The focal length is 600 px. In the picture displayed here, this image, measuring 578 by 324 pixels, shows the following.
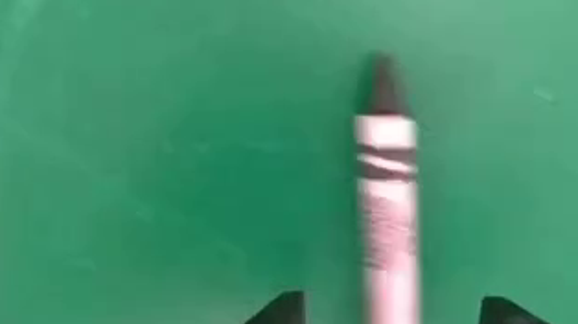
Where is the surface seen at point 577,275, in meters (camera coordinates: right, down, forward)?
(0.059, 0.023, 0.117)

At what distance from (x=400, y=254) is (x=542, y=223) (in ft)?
0.101

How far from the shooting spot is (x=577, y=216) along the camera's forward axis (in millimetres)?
116

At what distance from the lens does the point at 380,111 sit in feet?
0.357

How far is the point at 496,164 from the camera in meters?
0.114

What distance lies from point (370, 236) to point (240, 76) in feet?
0.122

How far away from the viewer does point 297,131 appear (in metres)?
0.111

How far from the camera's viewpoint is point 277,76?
0.361ft

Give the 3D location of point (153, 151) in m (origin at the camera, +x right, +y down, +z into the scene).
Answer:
(-0.024, -0.002, 0.109)

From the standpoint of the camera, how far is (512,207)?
4.52 inches

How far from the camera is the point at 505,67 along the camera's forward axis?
0.368 ft

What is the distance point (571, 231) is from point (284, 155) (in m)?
0.060

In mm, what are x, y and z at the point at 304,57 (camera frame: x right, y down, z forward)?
(3, -18, 110)

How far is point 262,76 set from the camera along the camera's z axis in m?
0.110

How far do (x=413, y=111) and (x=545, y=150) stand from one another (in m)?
0.028

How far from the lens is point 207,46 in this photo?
108 mm

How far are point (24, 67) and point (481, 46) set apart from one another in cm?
8.0
